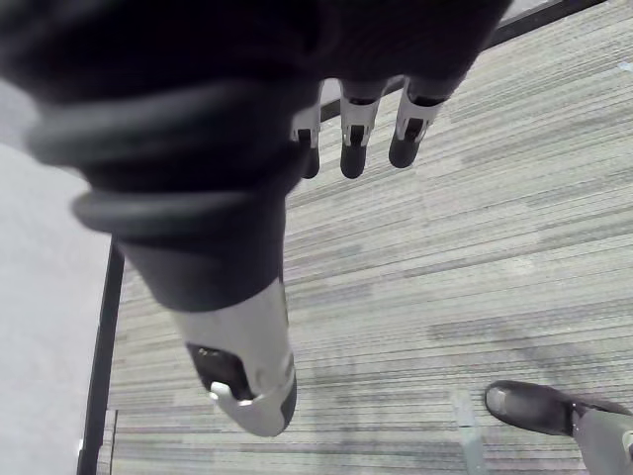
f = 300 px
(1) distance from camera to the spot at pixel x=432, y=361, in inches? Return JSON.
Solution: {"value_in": 22.0}
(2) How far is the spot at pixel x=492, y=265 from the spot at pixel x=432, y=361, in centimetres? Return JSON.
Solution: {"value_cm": 21.4}
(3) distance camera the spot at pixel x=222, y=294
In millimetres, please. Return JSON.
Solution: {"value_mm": 55}
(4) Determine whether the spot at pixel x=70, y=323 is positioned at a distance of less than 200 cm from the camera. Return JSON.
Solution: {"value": true}
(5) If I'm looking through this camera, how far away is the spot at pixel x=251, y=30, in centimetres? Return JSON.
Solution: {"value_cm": 3.7}
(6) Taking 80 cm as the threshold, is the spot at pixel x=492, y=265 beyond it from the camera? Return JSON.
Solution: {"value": false}
